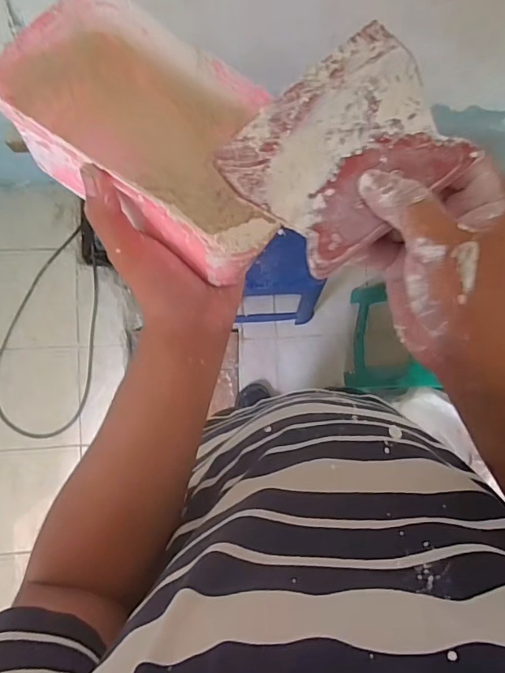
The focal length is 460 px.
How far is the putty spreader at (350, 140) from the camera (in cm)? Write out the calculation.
Edge pixels: (239, 195), (412, 54)
Actual size ≈ 12.6 cm
Apparent size = √((412 − 239)² + (195 − 54)²) = 223 px
Distance from the camera = focal length × actual size / apparent size = 460 × 12.6 / 223 = 26.0 cm
